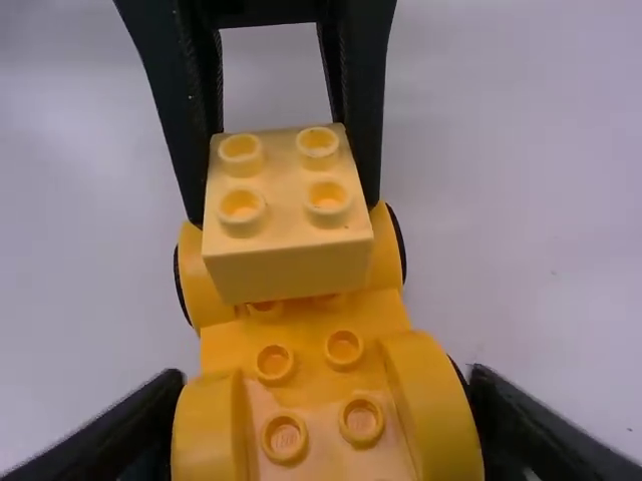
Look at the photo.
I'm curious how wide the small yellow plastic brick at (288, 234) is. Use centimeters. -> about 3.2 cm
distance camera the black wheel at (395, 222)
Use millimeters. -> about 107 mm
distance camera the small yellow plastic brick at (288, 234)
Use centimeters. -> about 7.4 cm
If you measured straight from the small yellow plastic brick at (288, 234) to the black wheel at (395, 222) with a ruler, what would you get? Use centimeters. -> about 4.2 cm
